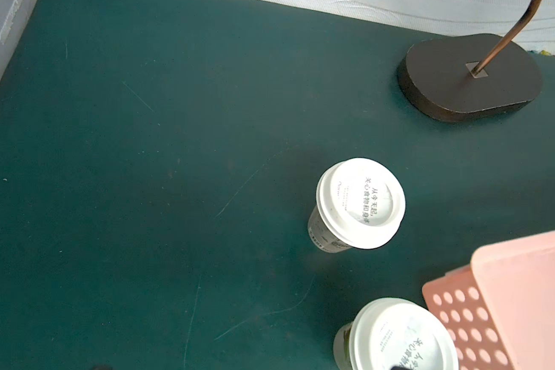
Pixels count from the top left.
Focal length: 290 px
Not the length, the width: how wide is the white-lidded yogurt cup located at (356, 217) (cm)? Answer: 6.7 cm
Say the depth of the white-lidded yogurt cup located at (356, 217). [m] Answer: 0.236 m
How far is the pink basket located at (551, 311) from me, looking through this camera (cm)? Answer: 29.7 cm
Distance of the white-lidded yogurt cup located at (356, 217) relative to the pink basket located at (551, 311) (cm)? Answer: 25.2 cm
